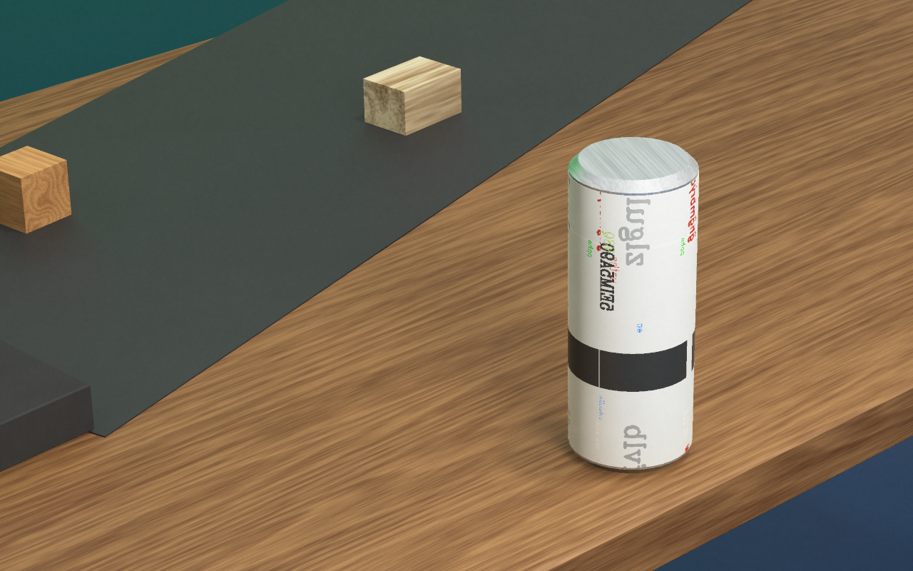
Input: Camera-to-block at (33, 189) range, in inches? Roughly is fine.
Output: 51 in
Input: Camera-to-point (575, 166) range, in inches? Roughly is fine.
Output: 40 in
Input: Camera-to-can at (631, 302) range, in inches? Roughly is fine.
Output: 40 in
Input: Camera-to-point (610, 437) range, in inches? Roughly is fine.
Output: 42 in
